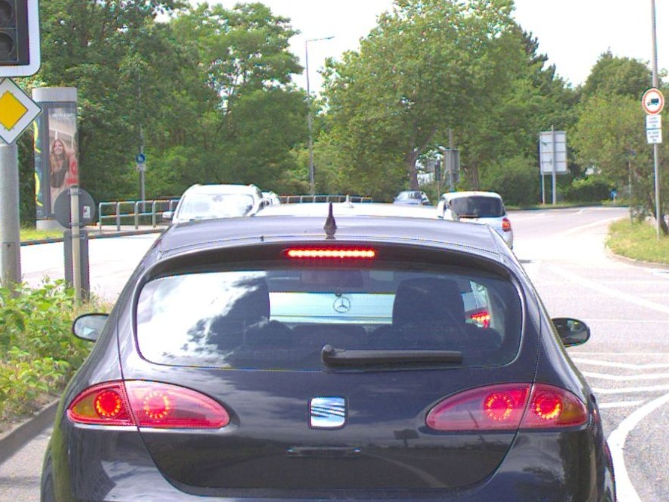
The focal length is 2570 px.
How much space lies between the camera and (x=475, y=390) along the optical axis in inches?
288

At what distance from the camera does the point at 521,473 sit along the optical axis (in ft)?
23.6

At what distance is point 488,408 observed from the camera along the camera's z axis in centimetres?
729

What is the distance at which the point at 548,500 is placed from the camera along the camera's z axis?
7.29 m

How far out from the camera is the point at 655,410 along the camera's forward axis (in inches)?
728

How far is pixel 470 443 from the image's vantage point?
23.9 feet

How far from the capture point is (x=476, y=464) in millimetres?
7260
